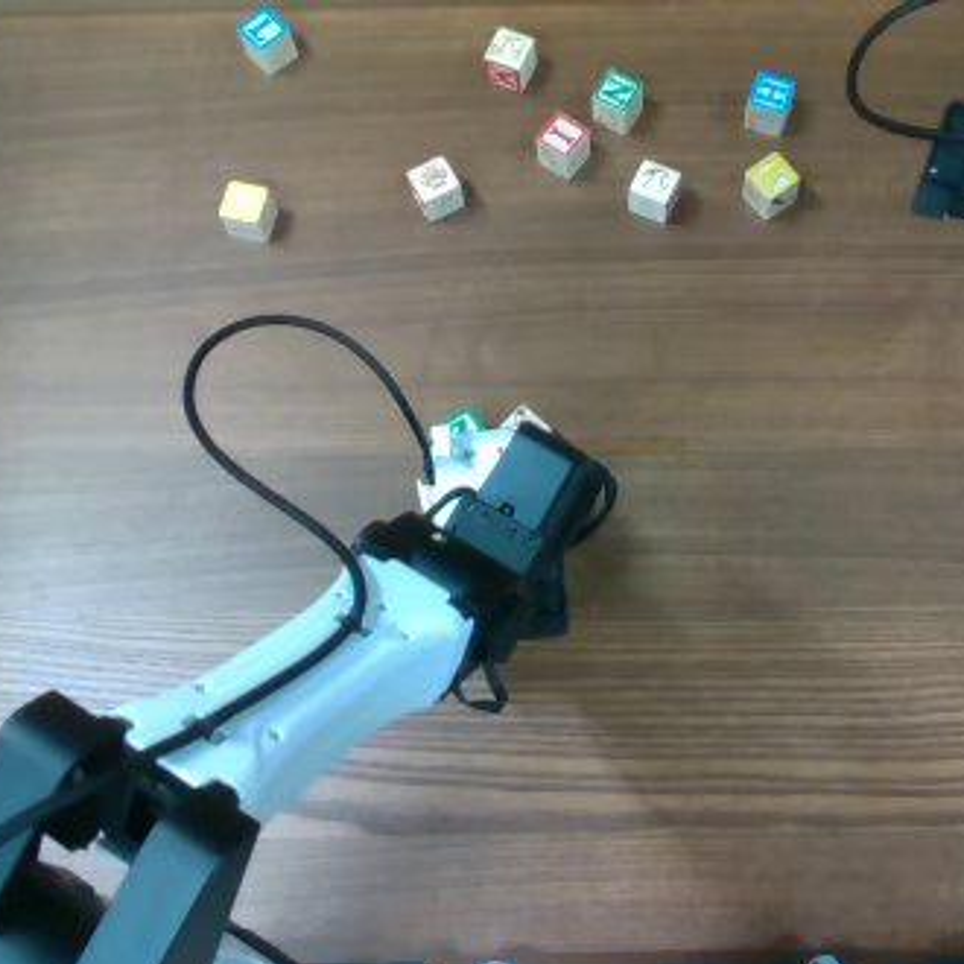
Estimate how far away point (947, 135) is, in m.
0.809
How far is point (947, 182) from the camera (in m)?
0.812
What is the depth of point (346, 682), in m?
0.531
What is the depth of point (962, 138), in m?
0.808
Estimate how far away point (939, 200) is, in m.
0.821
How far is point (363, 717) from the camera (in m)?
0.554
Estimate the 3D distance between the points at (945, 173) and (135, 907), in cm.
62.1
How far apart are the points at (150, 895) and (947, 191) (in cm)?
61.8
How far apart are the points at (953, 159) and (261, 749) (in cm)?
55.8
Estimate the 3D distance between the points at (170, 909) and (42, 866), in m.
0.081
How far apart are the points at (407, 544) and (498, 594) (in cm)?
4.9
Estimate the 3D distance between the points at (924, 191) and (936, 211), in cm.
1.4
